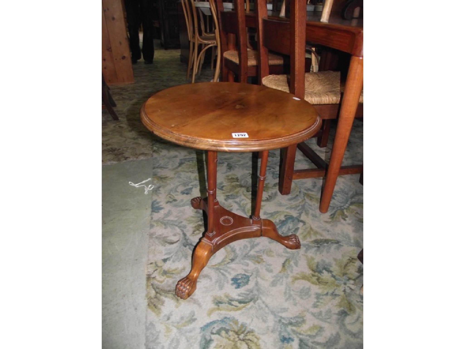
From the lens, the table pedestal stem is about 1.36 m away.
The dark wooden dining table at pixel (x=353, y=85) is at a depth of 1.32 m.
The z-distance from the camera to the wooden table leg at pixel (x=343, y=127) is 1.40 m.
